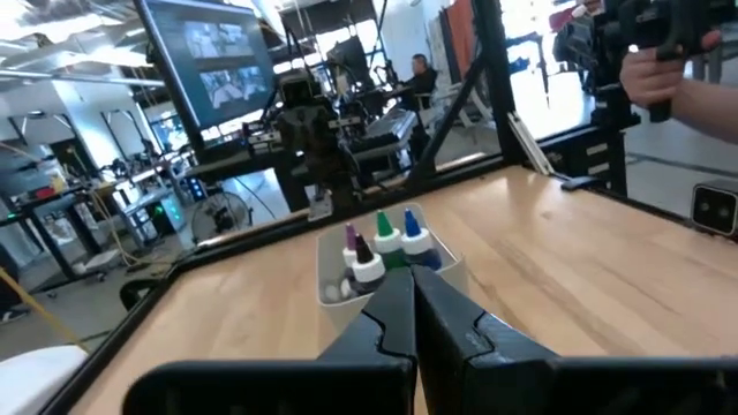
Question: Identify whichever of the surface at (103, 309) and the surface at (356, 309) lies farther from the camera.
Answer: the surface at (103, 309)

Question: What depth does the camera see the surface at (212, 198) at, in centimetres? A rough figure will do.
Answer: 352 cm

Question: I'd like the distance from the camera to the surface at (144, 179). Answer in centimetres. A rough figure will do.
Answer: 415 cm

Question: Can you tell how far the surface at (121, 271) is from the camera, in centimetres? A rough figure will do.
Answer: 363 cm

